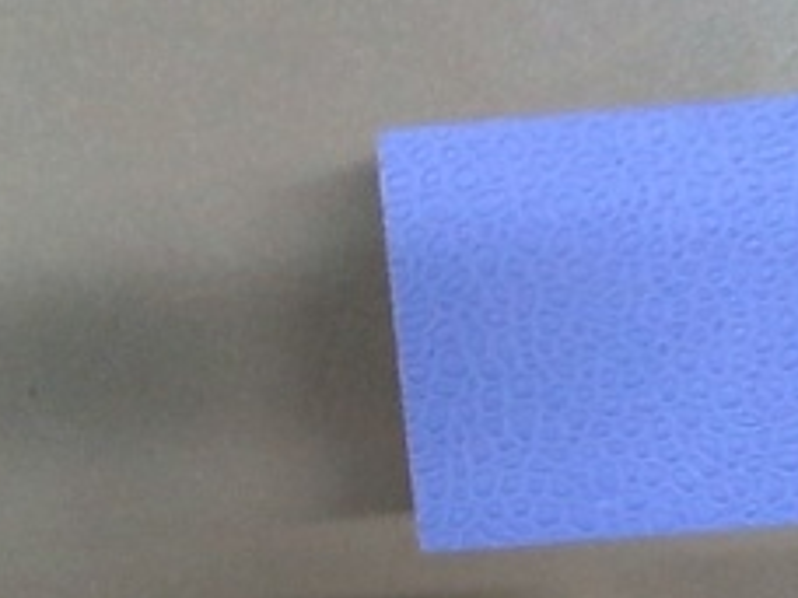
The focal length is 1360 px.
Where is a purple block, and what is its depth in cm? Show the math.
Pixel: (610, 288)
Edge pixels: (598, 112), (633, 537)
Size in pixels = √((633 − 598)² + (537 − 112)²) = 426 px
Real size ≈ 5.7 cm
Depth = focal length × real size / size in pixels = 1360 × 5.7 / 426 = 18.2 cm
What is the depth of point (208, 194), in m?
0.241
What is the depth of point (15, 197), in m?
0.242
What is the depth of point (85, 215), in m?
0.243
